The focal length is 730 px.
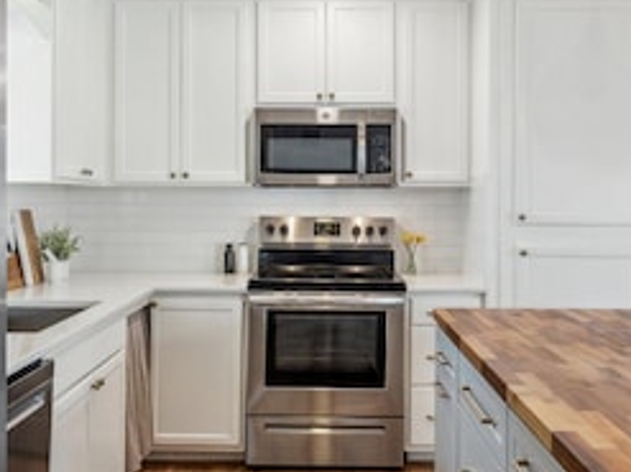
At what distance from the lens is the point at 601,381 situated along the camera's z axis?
1.56m

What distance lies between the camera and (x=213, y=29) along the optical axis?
12.5 feet

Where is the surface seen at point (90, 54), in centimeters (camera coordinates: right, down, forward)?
(-108, -88, 351)

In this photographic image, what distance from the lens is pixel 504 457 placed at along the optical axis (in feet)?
5.36

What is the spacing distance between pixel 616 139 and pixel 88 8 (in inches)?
102

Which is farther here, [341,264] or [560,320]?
[341,264]

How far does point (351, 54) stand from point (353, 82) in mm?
148

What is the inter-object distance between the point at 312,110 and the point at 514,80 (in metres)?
1.03

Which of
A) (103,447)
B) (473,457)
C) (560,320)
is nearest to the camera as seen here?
(473,457)

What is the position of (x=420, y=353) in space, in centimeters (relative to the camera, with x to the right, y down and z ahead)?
(51, 56, 354)

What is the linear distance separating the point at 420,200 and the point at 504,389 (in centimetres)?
262

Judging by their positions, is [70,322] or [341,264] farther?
[341,264]

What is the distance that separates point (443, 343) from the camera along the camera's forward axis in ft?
8.14

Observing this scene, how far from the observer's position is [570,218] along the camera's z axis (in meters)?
3.45

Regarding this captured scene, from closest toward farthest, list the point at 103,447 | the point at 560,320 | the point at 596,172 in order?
1. the point at 560,320
2. the point at 103,447
3. the point at 596,172

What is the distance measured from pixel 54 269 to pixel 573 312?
247cm

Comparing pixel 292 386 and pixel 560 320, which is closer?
pixel 560 320

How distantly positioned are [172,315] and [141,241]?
77 cm

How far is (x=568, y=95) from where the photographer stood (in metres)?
3.41

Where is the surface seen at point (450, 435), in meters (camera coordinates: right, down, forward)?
(0.43, 0.62, 2.32)

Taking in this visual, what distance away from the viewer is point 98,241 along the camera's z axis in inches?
164

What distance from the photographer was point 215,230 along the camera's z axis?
13.7ft

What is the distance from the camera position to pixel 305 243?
406 centimetres
